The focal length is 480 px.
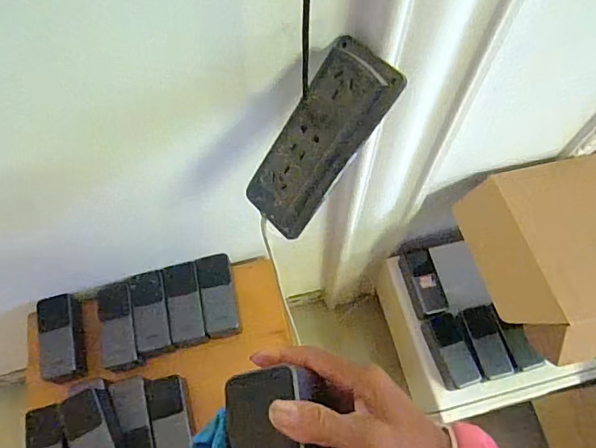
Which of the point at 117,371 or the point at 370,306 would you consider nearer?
the point at 117,371

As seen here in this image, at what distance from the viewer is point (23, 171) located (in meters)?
1.15

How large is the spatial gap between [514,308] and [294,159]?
0.45 metres

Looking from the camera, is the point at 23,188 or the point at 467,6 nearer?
the point at 467,6

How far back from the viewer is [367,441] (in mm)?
269

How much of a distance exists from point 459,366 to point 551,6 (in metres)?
0.61

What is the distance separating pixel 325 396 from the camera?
1.042 ft

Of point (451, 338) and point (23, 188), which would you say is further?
point (23, 188)

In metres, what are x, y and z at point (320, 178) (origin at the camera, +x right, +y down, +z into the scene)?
(0.021, -0.042, 0.440)

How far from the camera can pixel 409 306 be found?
0.95 metres

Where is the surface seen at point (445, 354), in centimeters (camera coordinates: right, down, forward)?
(27.7, 24.5, 89.4)

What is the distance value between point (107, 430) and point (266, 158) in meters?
0.48

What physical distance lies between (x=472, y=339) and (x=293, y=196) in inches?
23.40

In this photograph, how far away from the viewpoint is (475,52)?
47.1 cm

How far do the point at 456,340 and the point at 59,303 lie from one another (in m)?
0.69

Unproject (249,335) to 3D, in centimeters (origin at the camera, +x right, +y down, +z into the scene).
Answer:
(-8.1, 18.7, 80.1)

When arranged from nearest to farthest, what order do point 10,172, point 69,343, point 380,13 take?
point 380,13 → point 69,343 → point 10,172

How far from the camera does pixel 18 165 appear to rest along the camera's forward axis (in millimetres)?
1149

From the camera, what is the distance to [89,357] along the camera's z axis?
2.434 feet

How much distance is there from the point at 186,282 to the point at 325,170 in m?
0.44

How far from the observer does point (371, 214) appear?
0.77 meters

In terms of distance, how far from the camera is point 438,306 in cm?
90.5

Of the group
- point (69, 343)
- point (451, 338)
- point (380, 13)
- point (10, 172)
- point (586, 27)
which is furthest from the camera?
point (10, 172)
